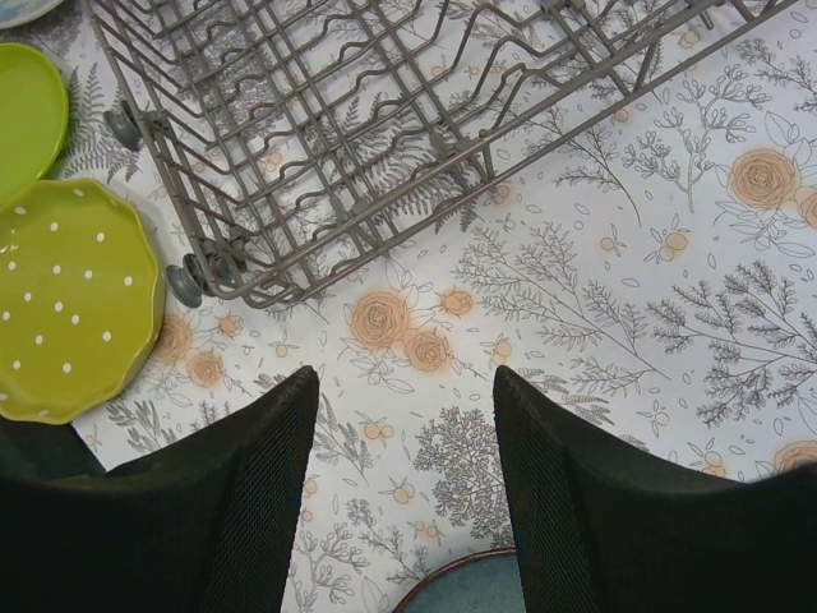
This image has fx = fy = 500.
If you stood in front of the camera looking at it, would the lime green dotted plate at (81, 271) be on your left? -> no
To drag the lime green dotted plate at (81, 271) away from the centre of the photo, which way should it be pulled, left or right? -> left
